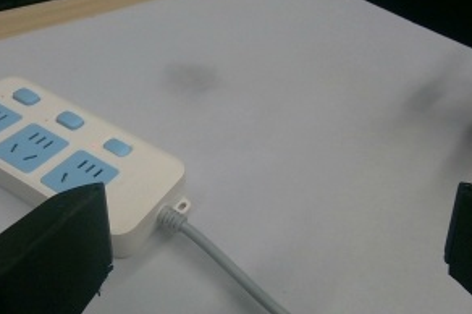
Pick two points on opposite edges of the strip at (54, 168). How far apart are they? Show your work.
Actual size: about 7.5 cm
Endpoints: (32, 206), (89, 114)
Size in the image = sqrt((89 - 32)^2 + (206 - 114)^2) = 108 px
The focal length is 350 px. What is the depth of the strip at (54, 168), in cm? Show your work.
Distance = focal length * actual size / size in the image = 350 * 7.5 / 108 = 24.3 cm
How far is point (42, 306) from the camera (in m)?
0.063
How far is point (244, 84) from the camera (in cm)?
36.2
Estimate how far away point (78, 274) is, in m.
0.073
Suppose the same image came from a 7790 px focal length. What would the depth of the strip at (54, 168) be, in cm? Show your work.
Distance = focal length * actual size / size in the image = 7790 * 7.5 / 108 = 541.0 cm
